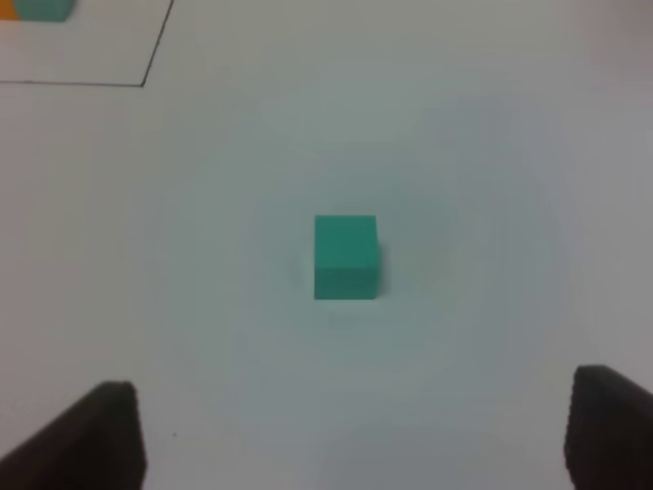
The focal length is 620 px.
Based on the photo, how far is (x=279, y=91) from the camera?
1.744 ft

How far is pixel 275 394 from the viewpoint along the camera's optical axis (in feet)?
1.201

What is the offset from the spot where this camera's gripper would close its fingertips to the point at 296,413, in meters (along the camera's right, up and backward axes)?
(-0.021, -0.067, -0.239)

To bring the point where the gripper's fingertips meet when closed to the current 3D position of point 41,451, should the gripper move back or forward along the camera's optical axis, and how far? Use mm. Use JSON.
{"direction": "back", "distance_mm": 29}

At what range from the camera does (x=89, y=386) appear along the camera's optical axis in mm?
364

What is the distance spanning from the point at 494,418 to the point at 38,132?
1.295 feet

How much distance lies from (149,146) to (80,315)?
0.504 ft

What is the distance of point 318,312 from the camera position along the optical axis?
401 millimetres

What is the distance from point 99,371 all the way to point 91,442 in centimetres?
29.4

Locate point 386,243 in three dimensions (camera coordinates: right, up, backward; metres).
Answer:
(0.041, 0.002, -0.437)

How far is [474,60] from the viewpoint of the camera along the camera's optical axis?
0.568 meters

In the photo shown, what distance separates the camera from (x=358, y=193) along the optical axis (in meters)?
0.465

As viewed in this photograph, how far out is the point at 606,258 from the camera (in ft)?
1.432

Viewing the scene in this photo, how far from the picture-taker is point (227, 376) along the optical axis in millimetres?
371

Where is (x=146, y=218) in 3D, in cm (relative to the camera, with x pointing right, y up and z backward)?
(-12.9, 1.9, -44.2)

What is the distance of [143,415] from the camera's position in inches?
13.98

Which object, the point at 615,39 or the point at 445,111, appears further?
the point at 615,39

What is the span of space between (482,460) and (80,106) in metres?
0.403

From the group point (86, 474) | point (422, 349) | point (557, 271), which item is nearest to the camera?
point (86, 474)

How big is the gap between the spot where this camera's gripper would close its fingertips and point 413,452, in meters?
0.248

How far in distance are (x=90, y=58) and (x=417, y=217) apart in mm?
322

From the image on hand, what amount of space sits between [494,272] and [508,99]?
186 millimetres

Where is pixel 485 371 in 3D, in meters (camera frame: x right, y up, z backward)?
(0.095, -0.076, -0.381)

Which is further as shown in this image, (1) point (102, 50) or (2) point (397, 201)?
(1) point (102, 50)

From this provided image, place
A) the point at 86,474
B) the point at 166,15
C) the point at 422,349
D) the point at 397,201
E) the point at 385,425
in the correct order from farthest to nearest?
the point at 166,15 → the point at 397,201 → the point at 422,349 → the point at 385,425 → the point at 86,474

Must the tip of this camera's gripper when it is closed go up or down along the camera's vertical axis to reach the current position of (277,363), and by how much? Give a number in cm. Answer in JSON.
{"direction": "down", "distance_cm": 4.2}
